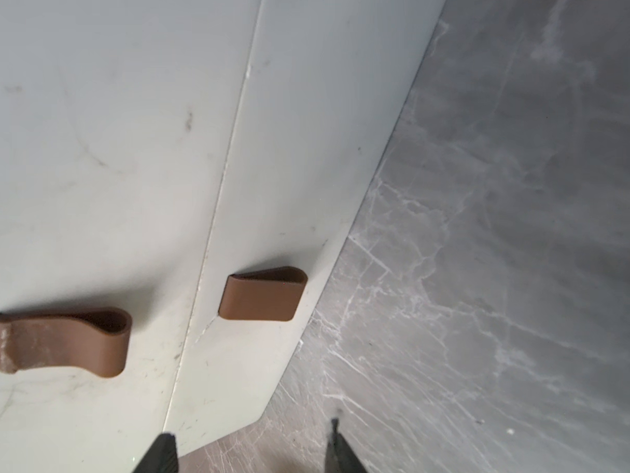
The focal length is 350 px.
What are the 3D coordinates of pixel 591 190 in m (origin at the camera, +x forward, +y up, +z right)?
(0.116, 0.011, 0.075)

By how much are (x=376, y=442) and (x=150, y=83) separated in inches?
6.58

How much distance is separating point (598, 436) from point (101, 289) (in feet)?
0.501

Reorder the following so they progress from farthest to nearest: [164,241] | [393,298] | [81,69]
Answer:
[393,298]
[164,241]
[81,69]

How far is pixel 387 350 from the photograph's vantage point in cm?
16.2

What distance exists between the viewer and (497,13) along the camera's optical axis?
0.425 ft

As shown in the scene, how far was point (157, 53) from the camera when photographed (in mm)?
80

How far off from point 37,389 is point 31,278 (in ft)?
0.145

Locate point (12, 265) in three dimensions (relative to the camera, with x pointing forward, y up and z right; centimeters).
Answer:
(7.7, -0.7, -7.8)

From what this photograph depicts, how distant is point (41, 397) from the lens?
10.2 centimetres

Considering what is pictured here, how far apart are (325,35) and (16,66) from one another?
0.272 ft

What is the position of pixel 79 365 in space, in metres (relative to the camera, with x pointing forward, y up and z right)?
(0.096, -0.038, -0.074)

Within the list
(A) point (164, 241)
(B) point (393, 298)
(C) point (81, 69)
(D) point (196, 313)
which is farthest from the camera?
(B) point (393, 298)

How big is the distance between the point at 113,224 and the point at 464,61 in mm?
128

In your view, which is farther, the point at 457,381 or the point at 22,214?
the point at 457,381

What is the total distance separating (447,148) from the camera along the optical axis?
0.142m

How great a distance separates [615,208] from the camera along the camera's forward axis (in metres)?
0.113

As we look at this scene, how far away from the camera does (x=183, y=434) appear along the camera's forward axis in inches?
6.96

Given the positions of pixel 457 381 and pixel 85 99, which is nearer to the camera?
pixel 85 99

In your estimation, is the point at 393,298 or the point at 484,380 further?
the point at 393,298

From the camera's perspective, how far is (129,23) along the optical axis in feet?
0.239

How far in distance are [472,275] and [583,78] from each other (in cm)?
6.1

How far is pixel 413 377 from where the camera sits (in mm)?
154
